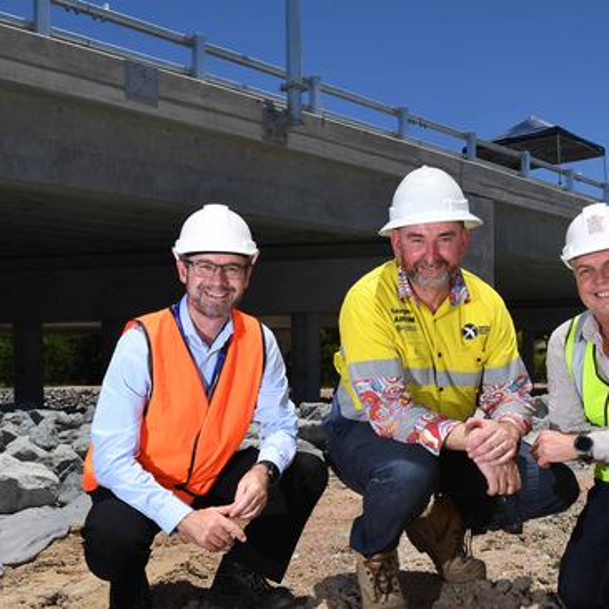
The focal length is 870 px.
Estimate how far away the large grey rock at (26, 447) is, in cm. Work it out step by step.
Opposite edges: (10, 442), (45, 457)
Physical span ≈ 29.3 cm
Span in the image = sqrt((45 - 10)^2 + (457 - 442)^2) = 38 px
Depth = focal length * physical span / span in the image = 870 * 29.3 / 38 = 670.8 cm
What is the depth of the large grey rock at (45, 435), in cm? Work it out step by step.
Opposite edges: (47, 416), (47, 450)
Physical span ≈ 30.5 cm
Span in the image = 450 - 416 = 34 px
Depth = focal length * physical span / span in the image = 870 * 30.5 / 34 = 780.4 cm
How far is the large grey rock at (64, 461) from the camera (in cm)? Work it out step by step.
Opposite edges: (51, 450), (77, 474)
Physical span ≈ 26.4 cm
Span in the image = sqrt((77 - 51)^2 + (474 - 450)^2) = 35 px
Depth = focal length * physical span / span in the image = 870 * 26.4 / 35 = 656.2 cm
